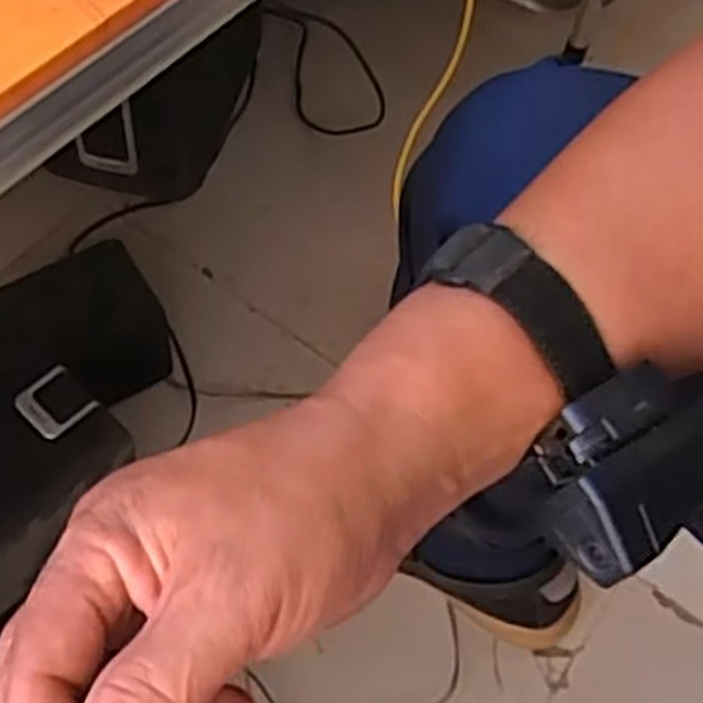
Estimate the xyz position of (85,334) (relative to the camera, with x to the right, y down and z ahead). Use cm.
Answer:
(-22.8, -1.5, 82.9)

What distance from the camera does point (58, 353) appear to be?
0.820 meters

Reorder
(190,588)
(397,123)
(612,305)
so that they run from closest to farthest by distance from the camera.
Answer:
(190,588) < (612,305) < (397,123)

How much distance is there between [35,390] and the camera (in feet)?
2.005

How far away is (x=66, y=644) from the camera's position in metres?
0.248

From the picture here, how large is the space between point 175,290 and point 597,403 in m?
0.679

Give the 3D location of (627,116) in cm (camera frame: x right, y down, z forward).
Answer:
(8.9, -7.6, 32.1)

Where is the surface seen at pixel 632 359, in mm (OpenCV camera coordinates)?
(85, 2, 308)

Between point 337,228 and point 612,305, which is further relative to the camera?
point 337,228

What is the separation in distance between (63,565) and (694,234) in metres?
0.207

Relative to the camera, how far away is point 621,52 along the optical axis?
45.53 inches

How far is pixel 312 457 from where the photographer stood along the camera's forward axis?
264mm

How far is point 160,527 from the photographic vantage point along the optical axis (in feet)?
0.837

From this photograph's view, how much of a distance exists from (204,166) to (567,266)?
0.725 m

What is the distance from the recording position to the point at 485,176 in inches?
15.82

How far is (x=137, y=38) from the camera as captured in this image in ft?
1.209

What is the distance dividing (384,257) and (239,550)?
742 mm

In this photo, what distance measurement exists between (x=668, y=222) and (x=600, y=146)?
0.111 ft

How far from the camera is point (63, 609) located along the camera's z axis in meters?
0.250

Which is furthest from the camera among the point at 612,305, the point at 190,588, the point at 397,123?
the point at 397,123

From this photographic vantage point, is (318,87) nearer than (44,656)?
No

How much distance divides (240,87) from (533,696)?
0.629 m

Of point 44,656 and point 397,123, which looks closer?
point 44,656
